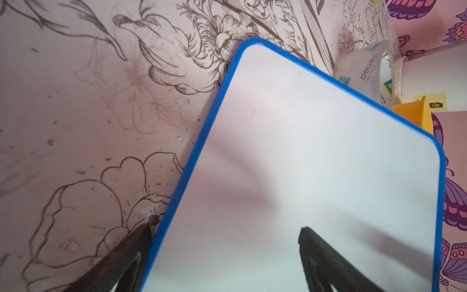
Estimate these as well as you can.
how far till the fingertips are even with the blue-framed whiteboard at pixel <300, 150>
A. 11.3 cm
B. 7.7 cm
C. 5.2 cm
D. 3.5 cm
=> C. 5.2 cm
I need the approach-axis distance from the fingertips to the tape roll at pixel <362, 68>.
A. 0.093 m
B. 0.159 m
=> B. 0.159 m
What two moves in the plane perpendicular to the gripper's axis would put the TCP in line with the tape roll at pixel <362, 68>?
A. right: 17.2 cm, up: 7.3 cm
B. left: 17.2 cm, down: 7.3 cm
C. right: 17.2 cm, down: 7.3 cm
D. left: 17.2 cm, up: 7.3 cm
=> A. right: 17.2 cm, up: 7.3 cm
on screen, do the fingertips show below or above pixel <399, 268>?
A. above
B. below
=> A. above
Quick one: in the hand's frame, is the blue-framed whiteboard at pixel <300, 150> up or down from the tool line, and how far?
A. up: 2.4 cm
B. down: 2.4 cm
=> A. up: 2.4 cm
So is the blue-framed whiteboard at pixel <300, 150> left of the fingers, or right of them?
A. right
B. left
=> A. right
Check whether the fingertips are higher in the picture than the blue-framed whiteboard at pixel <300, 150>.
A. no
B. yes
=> A. no
